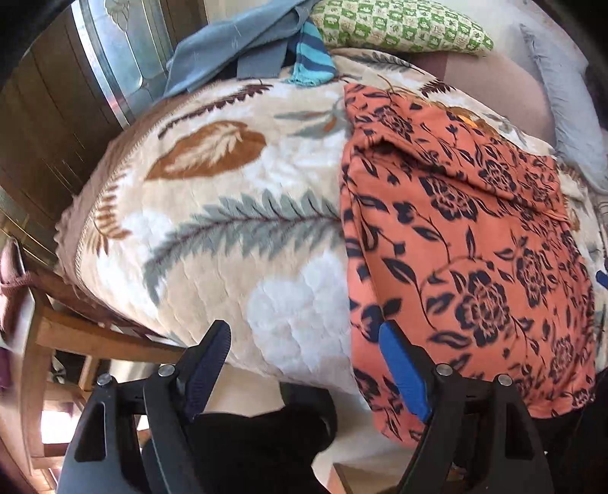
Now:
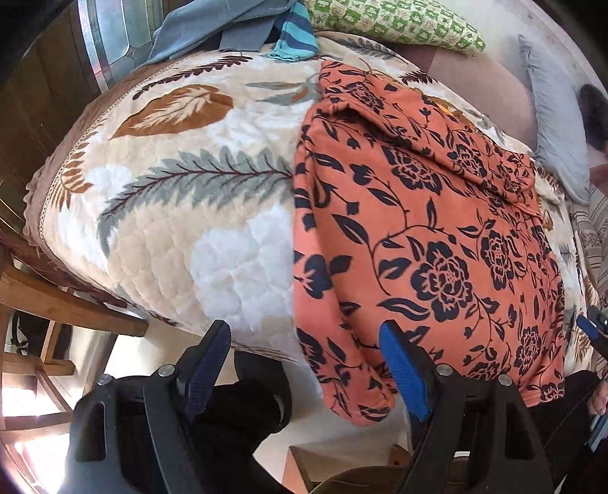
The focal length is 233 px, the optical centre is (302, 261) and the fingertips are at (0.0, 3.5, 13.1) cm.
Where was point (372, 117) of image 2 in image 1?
[405, 147]
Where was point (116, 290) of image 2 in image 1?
[168, 336]
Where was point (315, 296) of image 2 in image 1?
[372, 340]
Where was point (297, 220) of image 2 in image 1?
[351, 270]
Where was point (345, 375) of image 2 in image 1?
[398, 405]
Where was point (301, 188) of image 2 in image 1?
[352, 236]
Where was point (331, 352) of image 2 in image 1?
[386, 388]
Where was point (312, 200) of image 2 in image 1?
[363, 248]
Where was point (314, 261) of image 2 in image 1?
[370, 310]
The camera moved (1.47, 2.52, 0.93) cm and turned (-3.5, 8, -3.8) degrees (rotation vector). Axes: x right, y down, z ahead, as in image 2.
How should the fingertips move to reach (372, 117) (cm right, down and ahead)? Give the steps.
Same point in image 1: (405, 147)
Lens distortion: too large to triangulate
Depth ≈ 20.5 cm
Right of the camera ≈ 7.3 cm
Down from the camera ≈ -15.2 cm
From the fingertips = (right, down, depth) - fingertips = (7.3, -15.2, 20.5) - (0.0, 3.5, 13.1) = (7.3, -18.7, 7.4) cm
Is that point where the fingertips would close? no
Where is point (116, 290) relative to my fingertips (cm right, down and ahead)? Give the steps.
Same point in image 1: (168, 336)
Lens distortion: too large to triangulate
Depth ≈ 16.7 cm
Right of the camera ≈ -17.7 cm
Down from the camera ≈ 2.7 cm
From the fingertips = (right, down, depth) - fingertips = (-17.7, 2.7, 16.7) - (0.0, 3.5, 13.1) = (-17.7, -0.8, 3.6) cm
Is that point where the fingertips would close? no
